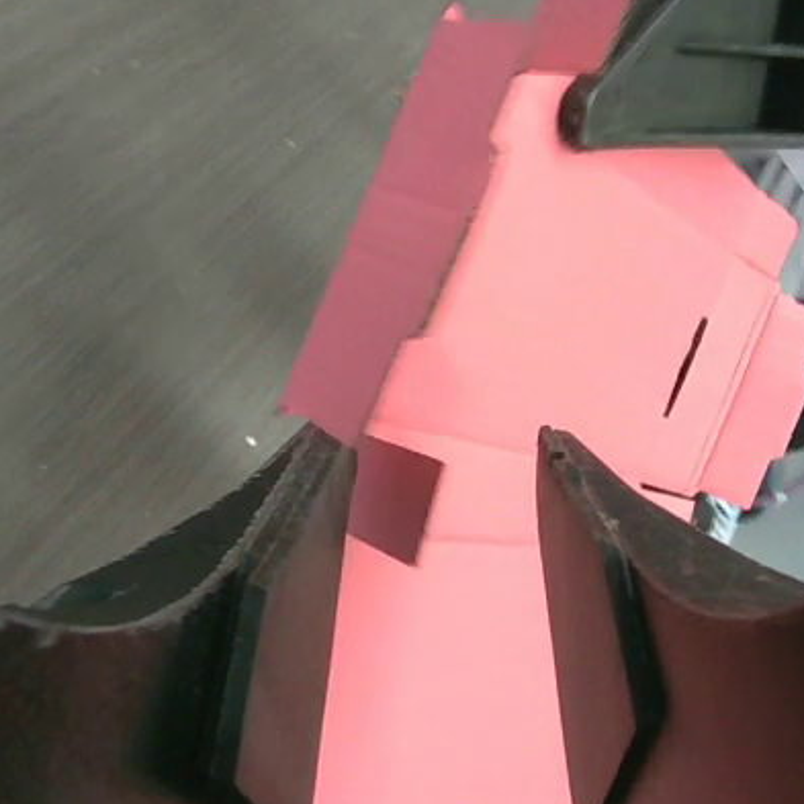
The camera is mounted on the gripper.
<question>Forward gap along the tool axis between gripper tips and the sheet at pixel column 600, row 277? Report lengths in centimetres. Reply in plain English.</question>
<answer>6.4 cm or so.</answer>
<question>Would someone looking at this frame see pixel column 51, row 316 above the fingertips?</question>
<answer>Yes.</answer>
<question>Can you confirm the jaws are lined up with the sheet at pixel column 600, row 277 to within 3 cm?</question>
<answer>no</answer>
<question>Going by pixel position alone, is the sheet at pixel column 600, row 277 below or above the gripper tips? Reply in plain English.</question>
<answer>In the image, the sheet at pixel column 600, row 277 is above the gripper tips.</answer>
